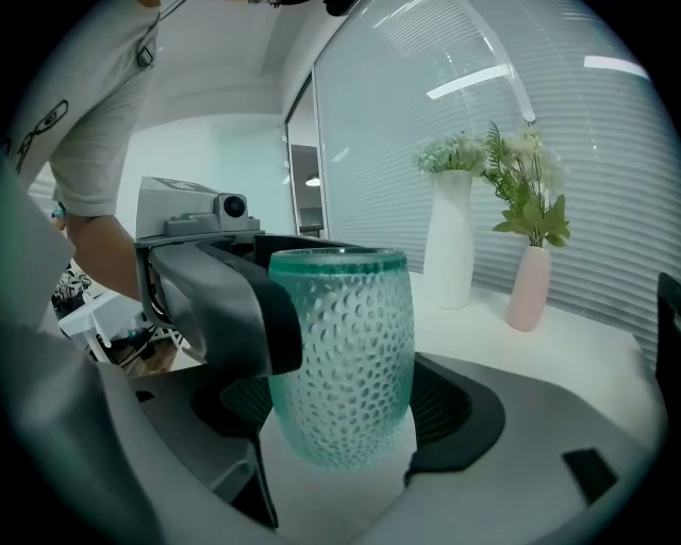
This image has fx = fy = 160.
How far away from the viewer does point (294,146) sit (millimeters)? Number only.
1700
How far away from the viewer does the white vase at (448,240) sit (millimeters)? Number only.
228
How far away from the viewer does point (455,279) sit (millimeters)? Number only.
237
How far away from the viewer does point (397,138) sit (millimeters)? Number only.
512
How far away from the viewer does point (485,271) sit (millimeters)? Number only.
367
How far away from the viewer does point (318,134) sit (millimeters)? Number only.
977
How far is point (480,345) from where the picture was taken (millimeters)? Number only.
166
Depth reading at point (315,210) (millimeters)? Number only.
1997
